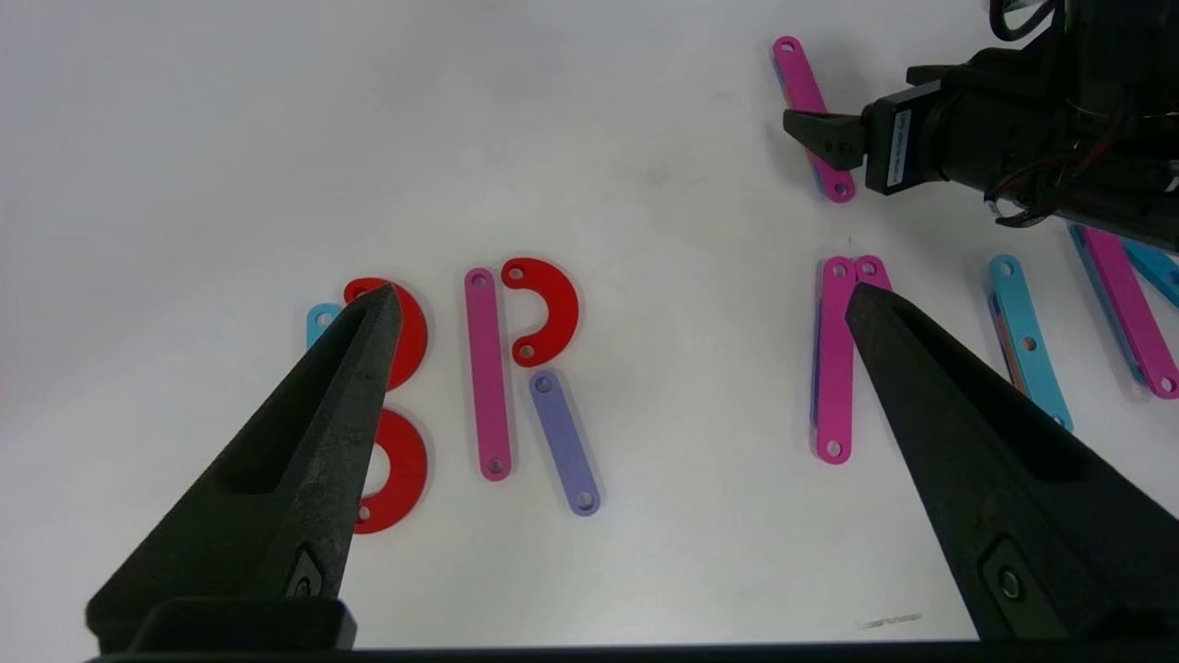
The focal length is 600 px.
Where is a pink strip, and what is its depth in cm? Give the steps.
Pixel: (481, 279)
Endpoints: (479, 268), (496, 481)
Size in the image = √((496 − 479)² + (481 − 268)²) = 214 px
Real size ≈ 13.1 cm
Distance = focal length × real size / size in the image = 600 × 13.1 / 214 = 36.7 cm
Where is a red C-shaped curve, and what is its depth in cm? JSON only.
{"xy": [526, 274], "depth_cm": 37.6}
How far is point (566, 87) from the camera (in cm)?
41.9
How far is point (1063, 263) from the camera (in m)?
0.40
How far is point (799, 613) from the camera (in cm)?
33.2
